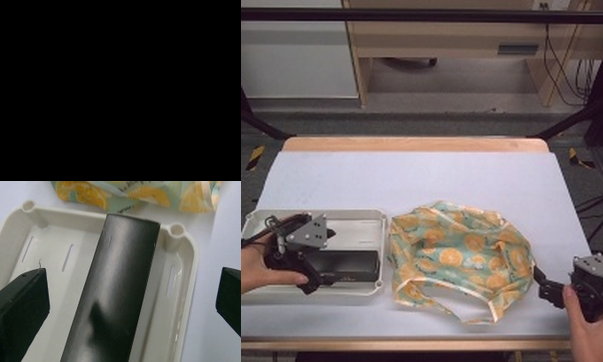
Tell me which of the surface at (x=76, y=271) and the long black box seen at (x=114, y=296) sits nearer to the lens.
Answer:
The long black box seen at (x=114, y=296)
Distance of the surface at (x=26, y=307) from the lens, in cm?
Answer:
7.5 cm
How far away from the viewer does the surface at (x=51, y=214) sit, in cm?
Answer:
21.0 cm
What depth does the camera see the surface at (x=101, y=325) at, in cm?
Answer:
14.1 cm
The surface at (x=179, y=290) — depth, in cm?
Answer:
20.0 cm
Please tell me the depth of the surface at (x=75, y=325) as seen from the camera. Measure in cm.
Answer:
14.3 cm
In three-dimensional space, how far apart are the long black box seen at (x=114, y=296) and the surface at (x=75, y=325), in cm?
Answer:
3.6 cm
